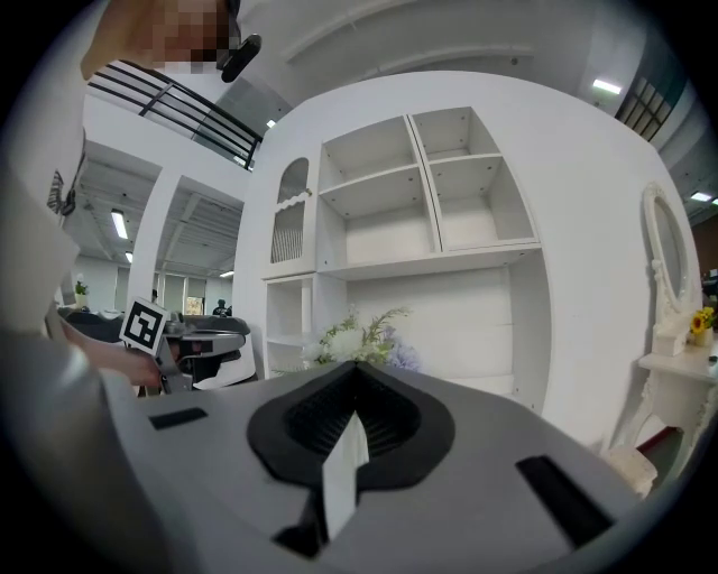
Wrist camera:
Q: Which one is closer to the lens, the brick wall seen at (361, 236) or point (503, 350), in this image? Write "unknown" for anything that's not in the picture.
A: unknown
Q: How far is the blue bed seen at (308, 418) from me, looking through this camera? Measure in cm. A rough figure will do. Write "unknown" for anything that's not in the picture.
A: unknown
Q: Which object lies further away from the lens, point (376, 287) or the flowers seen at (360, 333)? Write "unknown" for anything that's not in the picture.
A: point (376, 287)
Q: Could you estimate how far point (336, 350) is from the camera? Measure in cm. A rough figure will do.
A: 23 cm
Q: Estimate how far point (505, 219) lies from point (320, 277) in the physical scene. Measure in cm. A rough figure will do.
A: 70 cm
